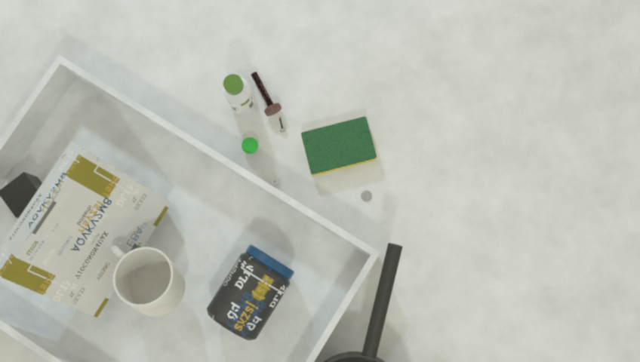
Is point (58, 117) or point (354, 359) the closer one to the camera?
point (354, 359)

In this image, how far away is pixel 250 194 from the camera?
3.839 feet

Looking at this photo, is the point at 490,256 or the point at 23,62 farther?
the point at 23,62

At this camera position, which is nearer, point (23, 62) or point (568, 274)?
point (568, 274)

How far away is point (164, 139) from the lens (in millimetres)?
1190

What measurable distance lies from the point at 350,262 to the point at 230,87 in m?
0.336

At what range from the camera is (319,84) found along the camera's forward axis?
1.198 metres

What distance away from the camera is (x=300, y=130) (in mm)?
1186

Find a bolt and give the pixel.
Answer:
[266,96]

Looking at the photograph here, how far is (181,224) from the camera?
1167 millimetres

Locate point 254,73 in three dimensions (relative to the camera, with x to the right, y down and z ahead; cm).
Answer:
(-10.8, -17.8, 118.4)

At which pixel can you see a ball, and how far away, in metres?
(250,145), 1.158 metres

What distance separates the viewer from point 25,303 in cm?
115.6

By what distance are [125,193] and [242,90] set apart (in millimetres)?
237

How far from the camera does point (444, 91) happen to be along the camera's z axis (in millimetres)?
1188

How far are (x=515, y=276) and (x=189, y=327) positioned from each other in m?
0.525

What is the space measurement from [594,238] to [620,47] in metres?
0.324

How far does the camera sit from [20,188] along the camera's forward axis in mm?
1133

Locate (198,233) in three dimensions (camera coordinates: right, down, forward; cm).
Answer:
(-19.7, 8.5, 116.3)
